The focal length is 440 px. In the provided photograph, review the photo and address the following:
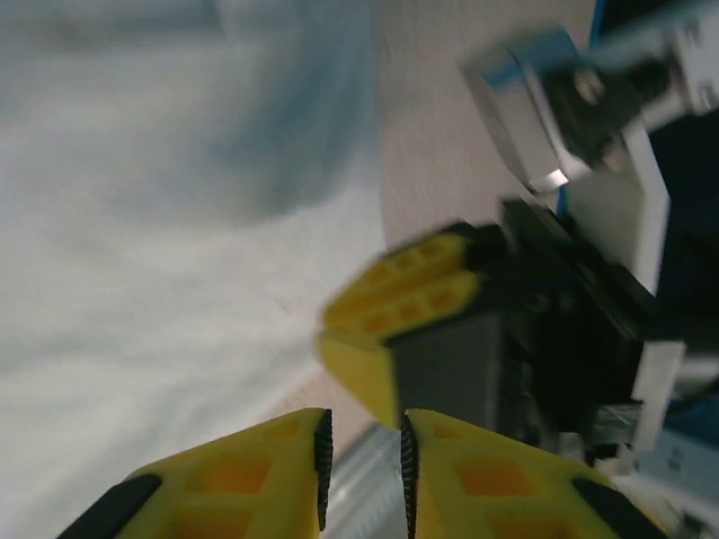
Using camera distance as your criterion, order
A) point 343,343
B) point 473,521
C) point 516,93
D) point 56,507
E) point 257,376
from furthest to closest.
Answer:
1. point 257,376
2. point 56,507
3. point 343,343
4. point 516,93
5. point 473,521

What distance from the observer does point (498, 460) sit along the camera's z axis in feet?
0.226

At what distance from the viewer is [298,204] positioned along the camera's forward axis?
0.770 ft

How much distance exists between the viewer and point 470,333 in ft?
0.427

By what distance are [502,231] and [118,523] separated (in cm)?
15.3

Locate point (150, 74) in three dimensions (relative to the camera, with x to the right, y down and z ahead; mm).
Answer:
(-76, -71, 159)

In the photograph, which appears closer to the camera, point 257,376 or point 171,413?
point 171,413

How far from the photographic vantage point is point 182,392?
0.699 ft

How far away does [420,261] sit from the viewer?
170 millimetres

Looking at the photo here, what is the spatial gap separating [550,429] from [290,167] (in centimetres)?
16.4

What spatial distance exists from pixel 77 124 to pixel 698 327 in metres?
0.209

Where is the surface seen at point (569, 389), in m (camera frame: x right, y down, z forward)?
(0.064, 0.036, 0.132)

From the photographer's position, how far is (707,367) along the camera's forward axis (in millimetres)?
134

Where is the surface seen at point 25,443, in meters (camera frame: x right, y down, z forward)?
(-0.126, 0.066, 0.164)

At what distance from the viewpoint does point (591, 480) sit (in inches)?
2.43

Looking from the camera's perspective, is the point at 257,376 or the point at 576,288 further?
the point at 257,376

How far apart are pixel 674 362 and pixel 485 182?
315 millimetres

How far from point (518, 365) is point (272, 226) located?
13.9 centimetres

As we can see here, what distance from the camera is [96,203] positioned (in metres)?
0.158

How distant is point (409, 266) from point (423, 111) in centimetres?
16.6

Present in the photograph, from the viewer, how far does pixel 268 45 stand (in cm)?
19.2

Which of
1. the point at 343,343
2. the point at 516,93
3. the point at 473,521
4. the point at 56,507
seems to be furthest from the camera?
the point at 56,507

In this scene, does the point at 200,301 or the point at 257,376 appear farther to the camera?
the point at 257,376
